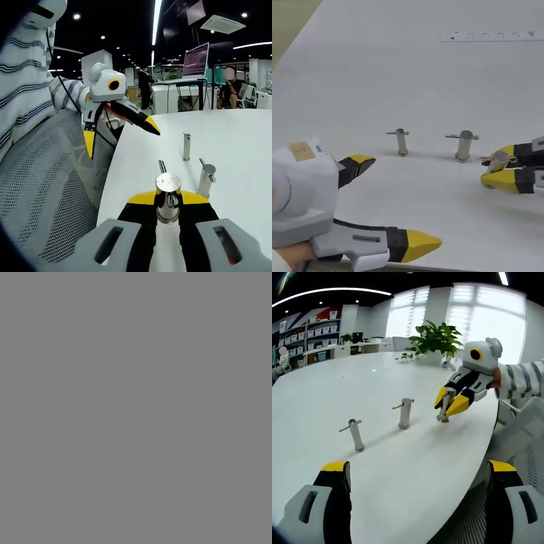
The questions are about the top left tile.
What's the depth of the spot at <118, 159> in this frame? (Unit: mm)
306 mm
How far into the scene is the spot at <239, 63>, counting from the camera? (Unit: mm)
3215 mm
How far into the scene is the spot at <110, 134>, counting from the camera? (Unit: mm)
398 mm
Of the spot at <92, 133> and the spot at <168, 126>, which has the smaller depth?
the spot at <92, 133>
Depth comparison between the spot at <191, 120> and the spot at <171, 72>: which is farther?
the spot at <171, 72>
